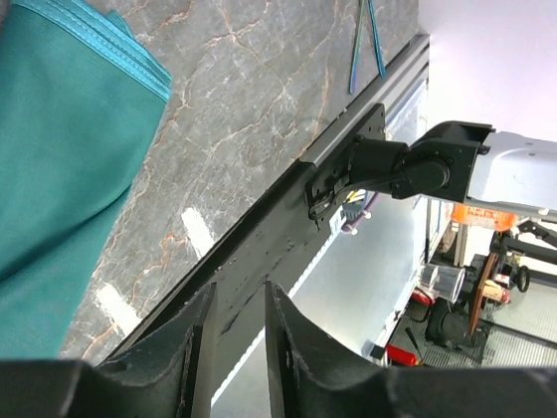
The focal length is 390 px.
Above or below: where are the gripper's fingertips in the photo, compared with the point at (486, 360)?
above
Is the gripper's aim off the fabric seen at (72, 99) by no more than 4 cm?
nope
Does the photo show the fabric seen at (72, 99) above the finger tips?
yep
